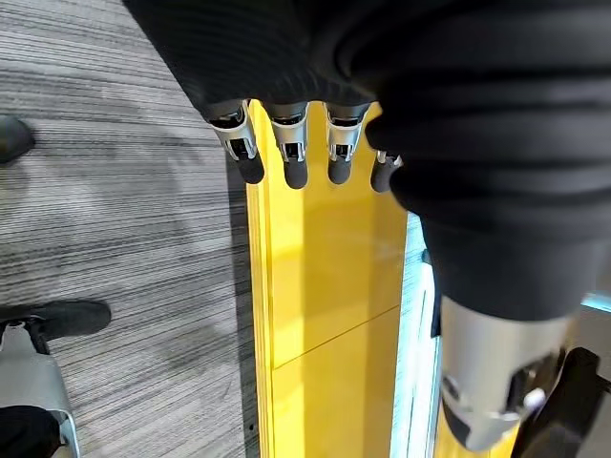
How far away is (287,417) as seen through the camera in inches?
24.27

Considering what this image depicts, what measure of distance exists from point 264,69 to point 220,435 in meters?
0.870

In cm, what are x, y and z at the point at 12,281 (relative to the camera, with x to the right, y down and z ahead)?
(-47.4, 5.7, 47.1)

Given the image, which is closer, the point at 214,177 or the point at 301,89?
the point at 301,89

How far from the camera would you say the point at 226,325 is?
714 millimetres

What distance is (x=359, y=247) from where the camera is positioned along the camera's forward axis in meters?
0.696

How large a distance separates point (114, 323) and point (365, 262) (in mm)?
535

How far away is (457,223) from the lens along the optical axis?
58 mm

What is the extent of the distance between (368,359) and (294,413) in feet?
0.803

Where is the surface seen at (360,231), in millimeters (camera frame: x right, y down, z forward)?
(112, -34, 690)

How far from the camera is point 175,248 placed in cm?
61.8

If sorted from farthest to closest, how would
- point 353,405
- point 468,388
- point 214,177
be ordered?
point 353,405, point 214,177, point 468,388

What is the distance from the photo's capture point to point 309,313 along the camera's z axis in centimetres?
61.3

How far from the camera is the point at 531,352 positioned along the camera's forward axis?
0.062 m

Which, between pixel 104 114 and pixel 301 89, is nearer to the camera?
pixel 301 89

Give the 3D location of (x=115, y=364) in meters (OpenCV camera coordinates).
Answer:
(-0.377, 0.227, 0.577)

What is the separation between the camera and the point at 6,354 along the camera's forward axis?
368 mm

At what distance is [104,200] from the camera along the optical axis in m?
0.534

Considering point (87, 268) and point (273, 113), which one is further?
point (87, 268)

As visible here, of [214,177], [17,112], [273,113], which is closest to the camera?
[273,113]

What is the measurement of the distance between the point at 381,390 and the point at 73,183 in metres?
0.860

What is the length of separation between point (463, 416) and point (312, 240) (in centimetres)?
52.0

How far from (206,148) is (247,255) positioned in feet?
0.839
